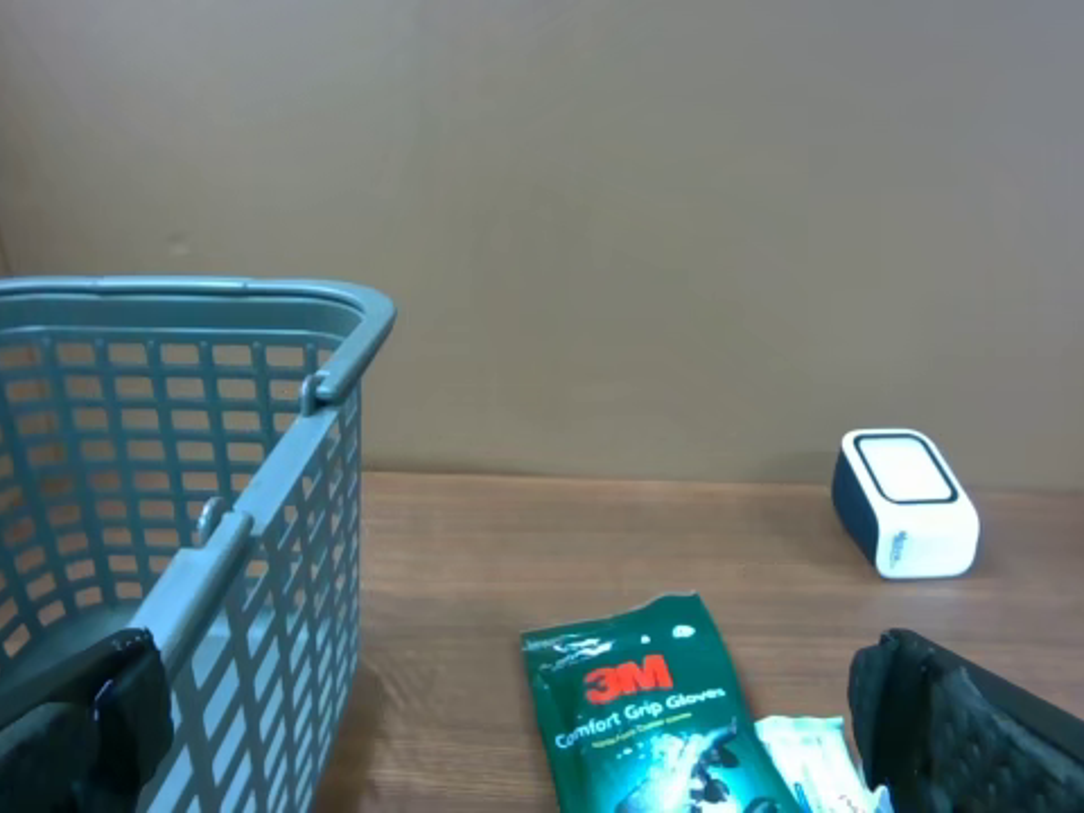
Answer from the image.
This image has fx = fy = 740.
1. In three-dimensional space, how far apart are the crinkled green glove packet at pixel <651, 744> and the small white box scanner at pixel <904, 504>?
about 13.0 in
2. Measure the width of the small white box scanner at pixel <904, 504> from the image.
about 4.0 in
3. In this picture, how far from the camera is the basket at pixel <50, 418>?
about 20.0 in
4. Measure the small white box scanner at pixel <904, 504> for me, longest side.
about 5.7 in
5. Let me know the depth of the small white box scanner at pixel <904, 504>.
about 24.5 in
